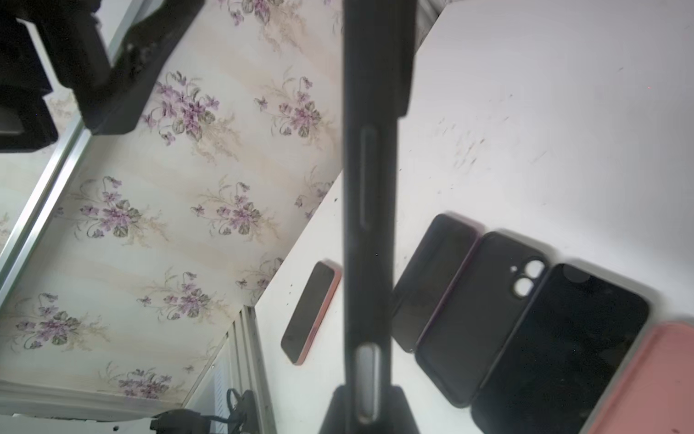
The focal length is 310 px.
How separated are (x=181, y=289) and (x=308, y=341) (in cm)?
35.5

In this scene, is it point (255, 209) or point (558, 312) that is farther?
point (255, 209)

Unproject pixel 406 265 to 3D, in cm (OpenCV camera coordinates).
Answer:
(7.6, 5.7, 38.2)

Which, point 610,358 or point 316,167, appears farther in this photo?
point 316,167

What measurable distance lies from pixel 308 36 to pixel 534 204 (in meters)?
0.50

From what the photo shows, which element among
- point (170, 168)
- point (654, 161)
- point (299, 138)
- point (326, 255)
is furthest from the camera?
point (299, 138)

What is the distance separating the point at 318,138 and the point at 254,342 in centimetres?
41.7

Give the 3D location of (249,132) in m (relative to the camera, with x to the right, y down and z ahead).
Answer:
(-0.187, -0.153, 0.620)

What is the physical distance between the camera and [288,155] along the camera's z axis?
2.169 ft

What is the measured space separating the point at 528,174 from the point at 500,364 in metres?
0.18

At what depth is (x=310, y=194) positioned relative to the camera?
2.324 feet

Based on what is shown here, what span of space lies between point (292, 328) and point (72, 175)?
416 mm

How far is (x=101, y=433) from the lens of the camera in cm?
36.1

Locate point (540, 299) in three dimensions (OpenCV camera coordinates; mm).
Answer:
(162, 64, 248)

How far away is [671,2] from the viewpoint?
0.28 meters

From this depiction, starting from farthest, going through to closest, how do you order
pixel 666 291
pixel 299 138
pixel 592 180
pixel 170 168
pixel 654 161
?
pixel 299 138
pixel 170 168
pixel 592 180
pixel 654 161
pixel 666 291

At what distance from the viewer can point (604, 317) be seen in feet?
0.69

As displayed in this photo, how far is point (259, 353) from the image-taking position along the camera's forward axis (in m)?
0.60

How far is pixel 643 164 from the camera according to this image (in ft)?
0.78

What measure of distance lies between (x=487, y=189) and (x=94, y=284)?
0.70m

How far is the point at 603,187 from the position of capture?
25.4 centimetres

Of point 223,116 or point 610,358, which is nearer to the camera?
point 610,358

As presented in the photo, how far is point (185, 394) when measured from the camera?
76.0 cm
